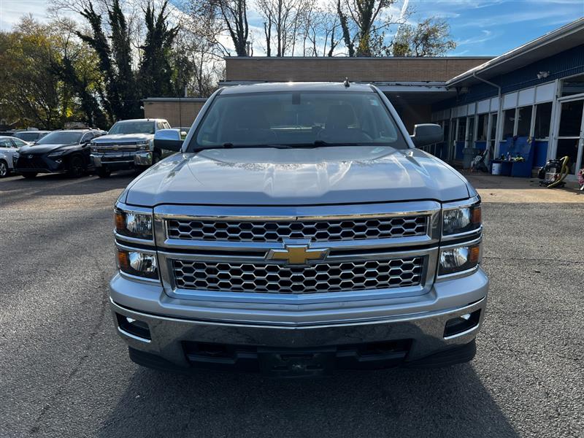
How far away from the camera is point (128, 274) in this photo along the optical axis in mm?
2230

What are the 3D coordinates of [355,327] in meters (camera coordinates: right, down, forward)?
(0.29, 0.50, 1.99)

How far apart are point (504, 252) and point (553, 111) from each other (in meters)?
10.2

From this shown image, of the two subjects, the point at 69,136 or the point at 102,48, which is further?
the point at 102,48

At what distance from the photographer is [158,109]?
89.9ft

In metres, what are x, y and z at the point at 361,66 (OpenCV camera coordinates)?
(3.90, -8.51, 24.02)

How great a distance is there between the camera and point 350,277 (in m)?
2.07

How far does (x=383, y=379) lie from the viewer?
268cm

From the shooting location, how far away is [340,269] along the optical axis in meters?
2.06

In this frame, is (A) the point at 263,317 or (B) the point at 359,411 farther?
(B) the point at 359,411

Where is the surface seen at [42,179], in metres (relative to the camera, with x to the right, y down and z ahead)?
(-8.51, -1.33, 14.66)

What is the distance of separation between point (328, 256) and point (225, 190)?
599 millimetres

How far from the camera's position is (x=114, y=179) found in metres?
14.5

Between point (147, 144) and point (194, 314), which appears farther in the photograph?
point (147, 144)

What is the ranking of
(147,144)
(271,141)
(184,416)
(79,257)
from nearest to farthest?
(184,416) → (271,141) → (79,257) → (147,144)

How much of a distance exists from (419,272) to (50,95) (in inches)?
1959

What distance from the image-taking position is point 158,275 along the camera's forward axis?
2139mm

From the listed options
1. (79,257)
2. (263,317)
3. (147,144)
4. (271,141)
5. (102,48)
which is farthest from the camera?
(102,48)

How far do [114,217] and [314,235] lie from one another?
110cm

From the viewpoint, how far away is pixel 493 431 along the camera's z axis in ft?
7.29

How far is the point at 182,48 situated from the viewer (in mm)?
41438

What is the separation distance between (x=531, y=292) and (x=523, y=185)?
952cm

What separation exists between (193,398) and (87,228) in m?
5.52
